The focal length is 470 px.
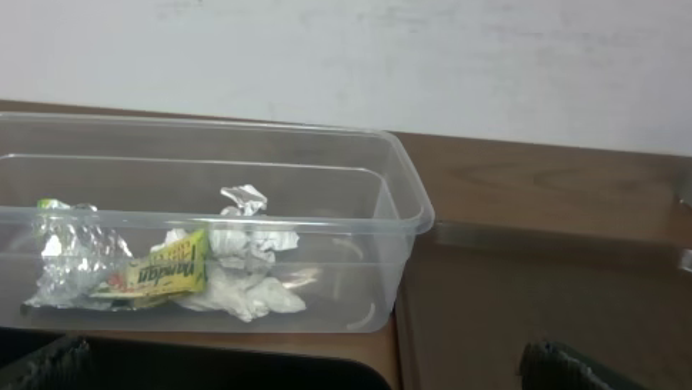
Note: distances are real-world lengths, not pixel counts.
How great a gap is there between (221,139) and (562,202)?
0.369m

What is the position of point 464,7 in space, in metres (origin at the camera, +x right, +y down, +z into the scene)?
(0.137, -0.218, 0.553)

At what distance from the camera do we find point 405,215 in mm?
304

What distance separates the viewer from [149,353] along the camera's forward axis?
9.52 inches

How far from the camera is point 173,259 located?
0.859 feet

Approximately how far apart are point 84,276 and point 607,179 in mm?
566

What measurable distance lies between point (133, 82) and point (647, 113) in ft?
2.191

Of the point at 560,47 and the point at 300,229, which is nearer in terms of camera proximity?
the point at 300,229

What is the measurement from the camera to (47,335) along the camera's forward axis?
0.234 meters

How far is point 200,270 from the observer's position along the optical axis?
0.877 ft

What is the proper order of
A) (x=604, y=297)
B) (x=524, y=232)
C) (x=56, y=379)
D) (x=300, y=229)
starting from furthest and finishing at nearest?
1. (x=524, y=232)
2. (x=604, y=297)
3. (x=300, y=229)
4. (x=56, y=379)

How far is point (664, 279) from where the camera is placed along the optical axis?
413 mm

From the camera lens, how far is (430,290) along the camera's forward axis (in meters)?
0.365

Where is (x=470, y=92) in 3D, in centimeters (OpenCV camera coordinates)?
(15.6, -13.1, 60.5)

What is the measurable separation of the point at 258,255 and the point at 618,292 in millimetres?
301

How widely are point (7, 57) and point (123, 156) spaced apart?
36.6cm

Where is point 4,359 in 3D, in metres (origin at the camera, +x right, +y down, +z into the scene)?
(-0.187, 0.090, 0.236)

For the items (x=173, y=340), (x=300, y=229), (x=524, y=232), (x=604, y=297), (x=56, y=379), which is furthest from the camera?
(x=524, y=232)

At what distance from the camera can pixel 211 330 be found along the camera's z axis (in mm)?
297

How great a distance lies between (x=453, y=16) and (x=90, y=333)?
1.633ft

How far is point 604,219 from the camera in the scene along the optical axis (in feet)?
1.628

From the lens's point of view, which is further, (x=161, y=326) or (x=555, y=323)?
(x=555, y=323)

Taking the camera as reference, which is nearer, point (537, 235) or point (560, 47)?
point (537, 235)
